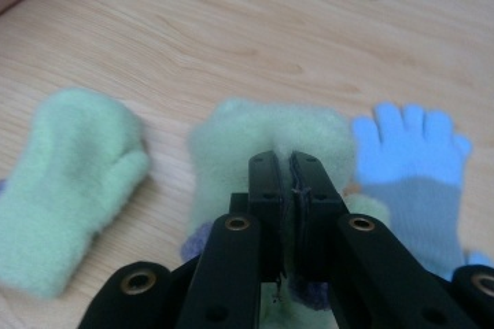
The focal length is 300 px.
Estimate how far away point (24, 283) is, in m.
0.139
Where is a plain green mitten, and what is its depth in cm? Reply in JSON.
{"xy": [81, 167], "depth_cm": 16.1}
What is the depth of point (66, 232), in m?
0.149
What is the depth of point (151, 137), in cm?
20.4
